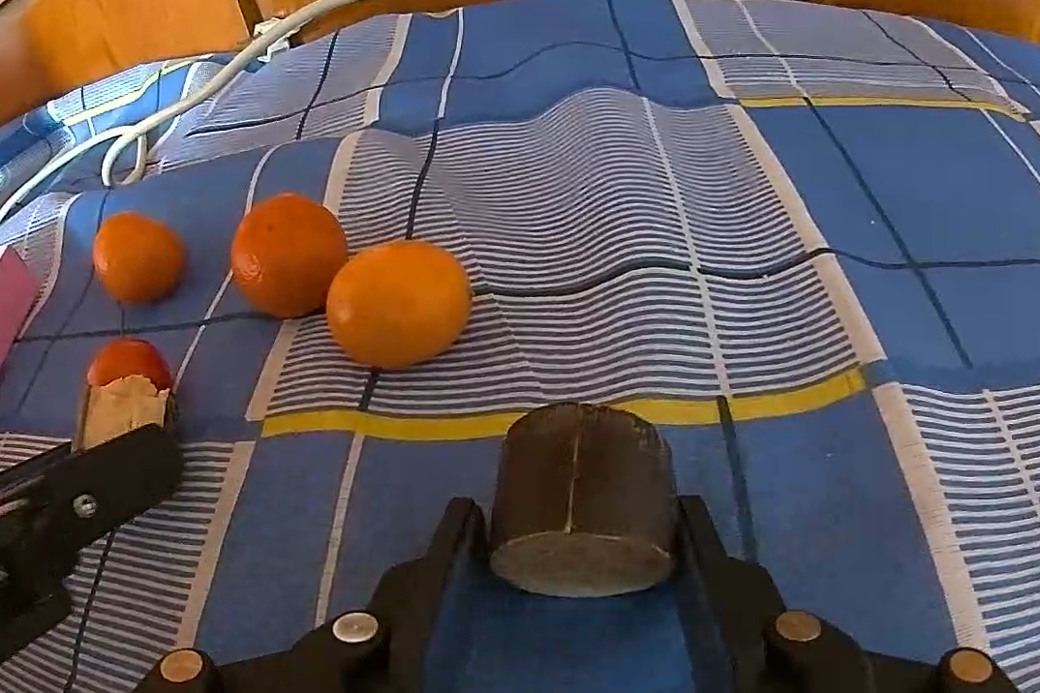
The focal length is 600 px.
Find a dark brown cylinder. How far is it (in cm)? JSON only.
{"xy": [584, 516], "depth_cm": 9.6}
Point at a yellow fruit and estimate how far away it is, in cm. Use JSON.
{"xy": [401, 297], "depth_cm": 14.7}
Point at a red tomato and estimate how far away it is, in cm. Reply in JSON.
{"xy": [121, 358], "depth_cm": 14.3}
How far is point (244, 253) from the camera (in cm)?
16.3
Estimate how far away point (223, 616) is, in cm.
11.3
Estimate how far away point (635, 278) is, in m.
0.17
